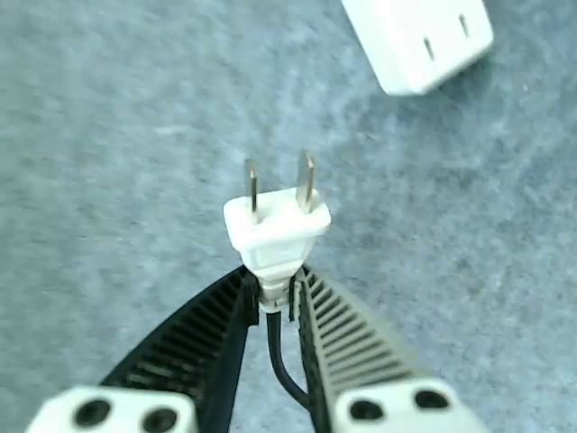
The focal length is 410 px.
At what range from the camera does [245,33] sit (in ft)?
0.427

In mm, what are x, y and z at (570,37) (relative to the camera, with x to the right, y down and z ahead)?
(91, -58, 130)

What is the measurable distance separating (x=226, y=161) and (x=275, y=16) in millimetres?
52

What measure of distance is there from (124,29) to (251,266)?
0.088 m

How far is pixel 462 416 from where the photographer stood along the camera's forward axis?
0.233 feet

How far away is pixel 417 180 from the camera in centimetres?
15.4

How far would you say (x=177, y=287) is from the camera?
0.593 ft

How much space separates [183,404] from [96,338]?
146 millimetres

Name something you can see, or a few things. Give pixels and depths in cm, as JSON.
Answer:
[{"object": "white two-prong plug", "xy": [275, 226], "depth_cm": 10.1}, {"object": "white outlet socket", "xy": [420, 41], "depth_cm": 11.1}, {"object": "grey carpet", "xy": [108, 134], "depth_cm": 15.0}]

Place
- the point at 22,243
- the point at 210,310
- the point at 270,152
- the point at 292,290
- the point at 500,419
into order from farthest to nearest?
1. the point at 500,419
2. the point at 22,243
3. the point at 270,152
4. the point at 292,290
5. the point at 210,310

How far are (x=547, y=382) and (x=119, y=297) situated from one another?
0.664ft

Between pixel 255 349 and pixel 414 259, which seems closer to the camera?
pixel 414 259

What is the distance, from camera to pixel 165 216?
0.165 m

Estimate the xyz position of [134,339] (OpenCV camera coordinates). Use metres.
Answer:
(-0.073, 0.059, 0.196)

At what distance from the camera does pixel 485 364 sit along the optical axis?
7.40 inches

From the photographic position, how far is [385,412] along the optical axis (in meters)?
0.072

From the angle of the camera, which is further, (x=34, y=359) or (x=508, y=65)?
(x=34, y=359)

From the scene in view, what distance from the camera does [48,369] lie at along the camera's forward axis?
0.684 ft
